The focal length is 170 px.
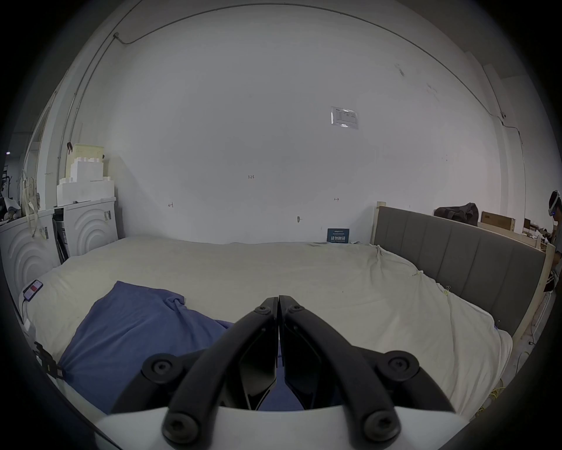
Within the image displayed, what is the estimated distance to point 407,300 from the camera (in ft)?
1.494

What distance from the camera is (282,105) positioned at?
3.288 ft

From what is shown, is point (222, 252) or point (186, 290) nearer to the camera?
point (186, 290)

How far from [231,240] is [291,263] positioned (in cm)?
55.1

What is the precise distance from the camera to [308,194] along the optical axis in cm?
114.5

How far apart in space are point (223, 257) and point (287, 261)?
0.348 metres

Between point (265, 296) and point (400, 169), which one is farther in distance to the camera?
point (400, 169)

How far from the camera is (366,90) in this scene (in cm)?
98.0

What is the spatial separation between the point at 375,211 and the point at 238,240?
105.6cm

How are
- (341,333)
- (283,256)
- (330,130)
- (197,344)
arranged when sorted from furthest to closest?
(330,130) > (283,256) > (341,333) > (197,344)

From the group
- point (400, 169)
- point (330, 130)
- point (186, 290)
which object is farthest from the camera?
point (400, 169)

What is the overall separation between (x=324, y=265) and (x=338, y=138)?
0.909 m

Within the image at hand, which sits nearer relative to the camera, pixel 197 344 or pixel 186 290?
pixel 197 344

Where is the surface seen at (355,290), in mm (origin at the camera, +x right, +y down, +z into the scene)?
(284, 248, 565)

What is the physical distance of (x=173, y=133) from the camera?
991 millimetres

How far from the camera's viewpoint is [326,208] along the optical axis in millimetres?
1170

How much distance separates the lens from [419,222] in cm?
67.2

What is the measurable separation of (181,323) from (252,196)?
35.81 inches

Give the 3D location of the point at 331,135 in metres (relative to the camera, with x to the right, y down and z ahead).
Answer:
(0.366, -0.657, 1.065)

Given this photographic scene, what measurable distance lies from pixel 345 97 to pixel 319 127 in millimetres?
384

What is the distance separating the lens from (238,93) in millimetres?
961

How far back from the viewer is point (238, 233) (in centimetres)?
117.3

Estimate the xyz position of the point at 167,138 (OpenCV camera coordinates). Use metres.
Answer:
(-0.895, -0.682, 0.995)
